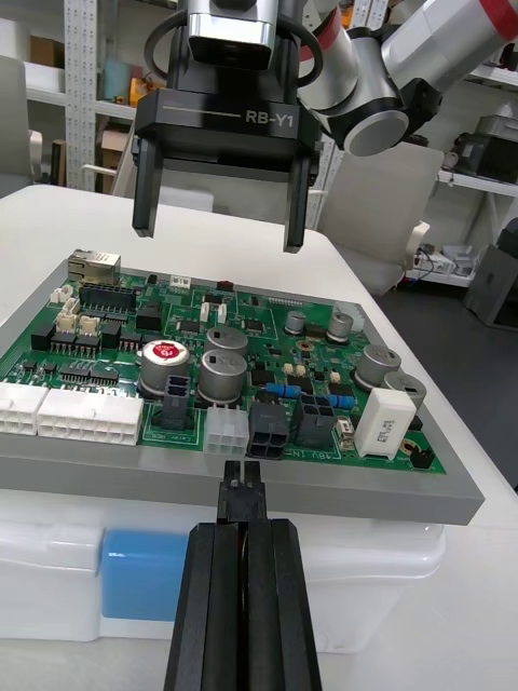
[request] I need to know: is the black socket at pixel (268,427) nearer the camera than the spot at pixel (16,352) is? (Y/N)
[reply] Y
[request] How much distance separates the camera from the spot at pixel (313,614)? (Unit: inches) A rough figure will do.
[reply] 8 in
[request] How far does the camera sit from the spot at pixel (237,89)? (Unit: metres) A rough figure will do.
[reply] 0.25 m
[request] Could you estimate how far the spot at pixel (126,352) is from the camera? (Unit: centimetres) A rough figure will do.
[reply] 19 cm
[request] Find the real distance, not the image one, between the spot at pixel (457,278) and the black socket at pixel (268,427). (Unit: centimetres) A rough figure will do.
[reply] 395 cm
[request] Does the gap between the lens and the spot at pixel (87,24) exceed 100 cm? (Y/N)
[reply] Y
